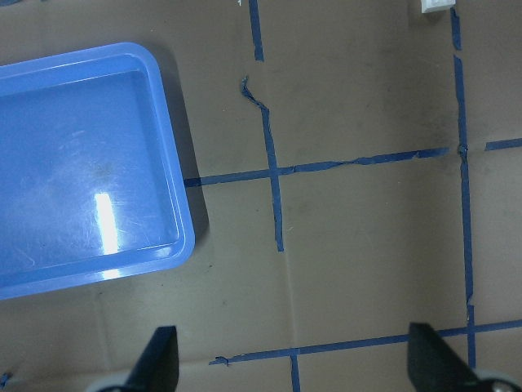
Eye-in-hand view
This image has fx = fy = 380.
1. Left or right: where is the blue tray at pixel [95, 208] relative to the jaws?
left
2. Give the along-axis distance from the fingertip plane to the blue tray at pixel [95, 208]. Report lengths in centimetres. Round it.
approximately 32 cm
